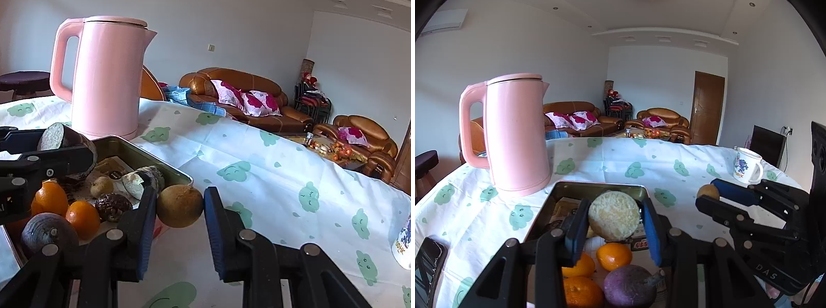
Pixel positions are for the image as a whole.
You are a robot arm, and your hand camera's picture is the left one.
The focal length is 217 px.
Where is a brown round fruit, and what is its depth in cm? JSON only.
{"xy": [179, 206], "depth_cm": 11.0}
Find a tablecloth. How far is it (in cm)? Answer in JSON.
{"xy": [264, 176], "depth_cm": 35.8}
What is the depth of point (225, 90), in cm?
245.9
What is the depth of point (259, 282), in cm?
5.2
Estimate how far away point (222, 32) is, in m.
2.80
